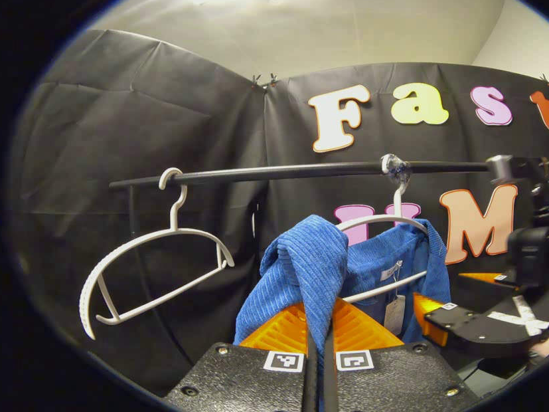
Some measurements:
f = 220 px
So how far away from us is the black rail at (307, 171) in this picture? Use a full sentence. The range from the camera to the black rail at (307, 171) is 23 cm.
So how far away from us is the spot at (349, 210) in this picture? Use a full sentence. The range from the camera to the spot at (349, 210) is 67 cm.
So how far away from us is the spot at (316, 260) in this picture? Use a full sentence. The range from the camera to the spot at (316, 260) is 12 cm.
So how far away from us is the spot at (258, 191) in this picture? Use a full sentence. The range from the camera to the spot at (258, 191) is 81 cm.
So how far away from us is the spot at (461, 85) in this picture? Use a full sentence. The range from the camera to the spot at (461, 85) is 44 cm.
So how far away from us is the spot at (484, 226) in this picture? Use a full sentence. The range from the camera to the spot at (484, 226) is 41 cm.
